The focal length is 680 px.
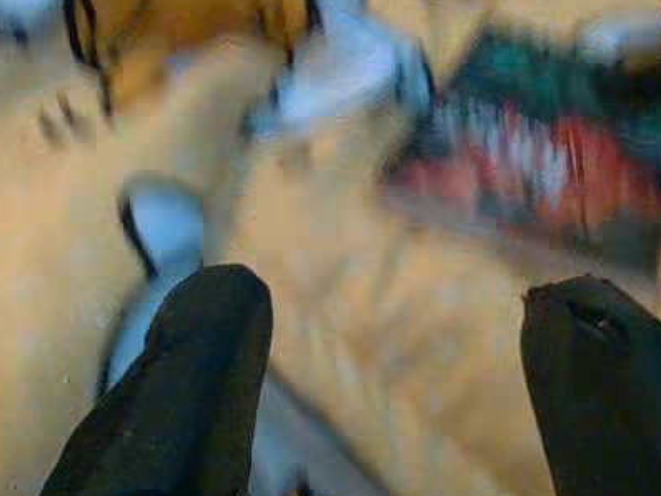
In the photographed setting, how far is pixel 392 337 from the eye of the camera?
0.967 feet

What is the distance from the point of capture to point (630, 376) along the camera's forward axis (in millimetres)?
73

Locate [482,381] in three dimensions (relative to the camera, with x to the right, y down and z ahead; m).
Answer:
(0.064, 0.057, 0.288)

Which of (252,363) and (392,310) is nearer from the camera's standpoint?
(252,363)

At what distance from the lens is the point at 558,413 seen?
92 millimetres

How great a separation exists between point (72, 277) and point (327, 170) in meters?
0.132

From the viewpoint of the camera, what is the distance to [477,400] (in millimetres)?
288

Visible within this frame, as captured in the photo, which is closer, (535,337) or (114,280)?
(535,337)

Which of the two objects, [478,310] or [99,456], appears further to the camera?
[478,310]

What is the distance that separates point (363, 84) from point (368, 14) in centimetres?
4.8

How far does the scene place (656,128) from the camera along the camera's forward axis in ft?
1.184

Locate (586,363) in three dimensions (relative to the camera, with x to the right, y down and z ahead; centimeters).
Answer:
(3.1, 1.4, 8.2)

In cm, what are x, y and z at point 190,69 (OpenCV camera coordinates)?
(-7.2, -9.2, 35.2)

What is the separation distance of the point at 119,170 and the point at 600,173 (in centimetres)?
23.4

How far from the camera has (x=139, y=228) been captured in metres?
0.275

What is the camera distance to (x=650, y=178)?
0.342 metres

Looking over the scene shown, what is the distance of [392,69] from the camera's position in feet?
1.211

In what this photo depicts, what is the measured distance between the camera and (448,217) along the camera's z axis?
0.318 meters

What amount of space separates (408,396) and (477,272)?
6.3cm

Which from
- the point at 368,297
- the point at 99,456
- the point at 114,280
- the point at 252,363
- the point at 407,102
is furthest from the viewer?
the point at 407,102

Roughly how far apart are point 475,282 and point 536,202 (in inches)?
2.29

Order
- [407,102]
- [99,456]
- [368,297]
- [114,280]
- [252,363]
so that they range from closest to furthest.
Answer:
[99,456]
[252,363]
[114,280]
[368,297]
[407,102]

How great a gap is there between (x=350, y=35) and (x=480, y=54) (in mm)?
95
